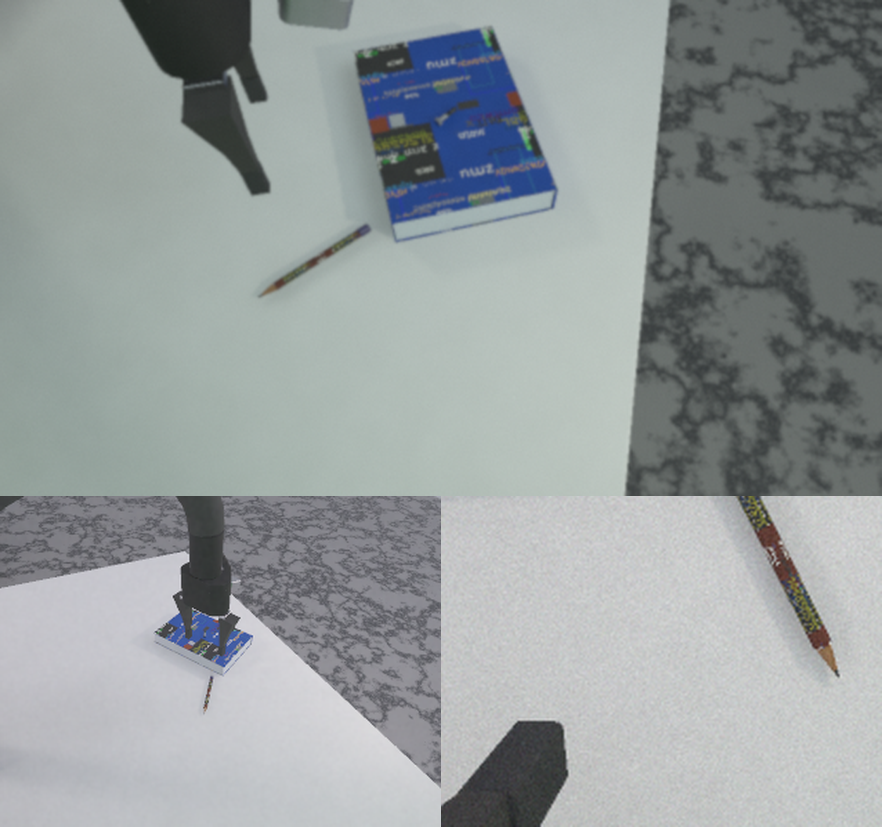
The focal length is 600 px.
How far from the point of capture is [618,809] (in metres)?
0.310

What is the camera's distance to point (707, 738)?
28.9 cm

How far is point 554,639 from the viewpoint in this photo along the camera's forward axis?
0.283 m

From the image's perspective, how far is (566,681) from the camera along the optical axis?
0.950ft

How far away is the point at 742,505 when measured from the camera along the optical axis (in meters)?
0.243

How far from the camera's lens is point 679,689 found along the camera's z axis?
0.282 meters

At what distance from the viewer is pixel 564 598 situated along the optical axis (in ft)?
0.903

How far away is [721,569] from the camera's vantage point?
0.259m
